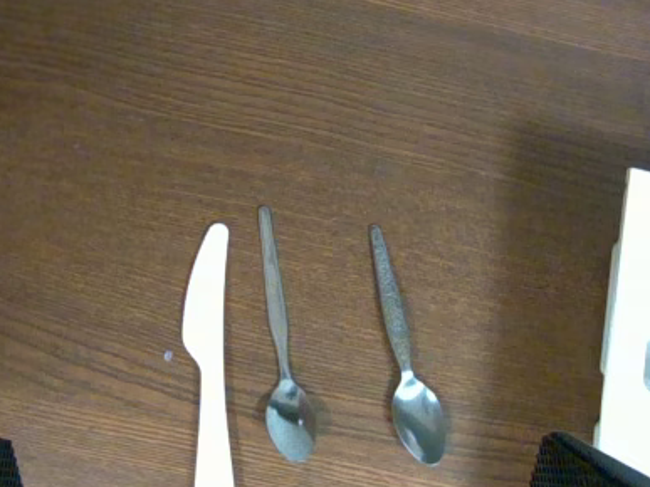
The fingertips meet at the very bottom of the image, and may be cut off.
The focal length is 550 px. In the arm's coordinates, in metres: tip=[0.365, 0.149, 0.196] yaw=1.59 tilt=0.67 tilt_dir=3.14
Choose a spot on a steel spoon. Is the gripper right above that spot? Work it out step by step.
Steel spoon: pixel (419, 415)
Going straight down, the gripper lands at: (270, 415)
Offset right in the image ≈ 0.081 m
Offset up in the image ≈ 0.000 m
Image right, in the arm's axes = (cos(yaw), sin(yaw)) = (cos(1.59), sin(1.59)) = (-0.019, 1.000)
Image up, in the arm's axes = (-sin(yaw), cos(yaw)) = (-1.000, -0.019)
Move = offset right × image right + offset up × image up = 0.081 × (-0.019, 1.000) + 0.000 × (-1.000, -0.019) = (-0.002, 0.081) m
New position = tip + move = (0.365, 0.149) + (-0.002, 0.081) = (0.363, 0.230) m
Length of the move = √((-0.002)² + 0.081²) = 0.081 m
Lined up (within 0.02 m)? 0.081 ≥ 0.02, so no
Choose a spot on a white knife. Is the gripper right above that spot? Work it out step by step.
White knife: pixel (202, 316)
Going straight down, the gripper lands at: (270, 415)
Offset right in the image ≈ -0.039 m
Offset up in the image ≈ 0.054 m
Image right, in the arm's axes = (cos(yaw), sin(yaw)) = (cos(1.59), sin(1.59)) = (-0.019, 1.000)
Image up, in the arm's axes = (-sin(yaw), cos(yaw)) = (-1.000, -0.019)
Move = offset right × image right + offset up × image up = -0.039 × (-0.019, 1.000) + 0.054 × (-1.000, -0.019) = (-0.053, -0.040) m
New position = tip + move = (0.365, 0.149) + (-0.053, -0.040) = (0.312, 0.109) m
Length of the move = √((-0.053)² + (-0.040)²) = 0.066 m
Lined up (within 0.02 m)? 0.066 ≥ 0.02, so no
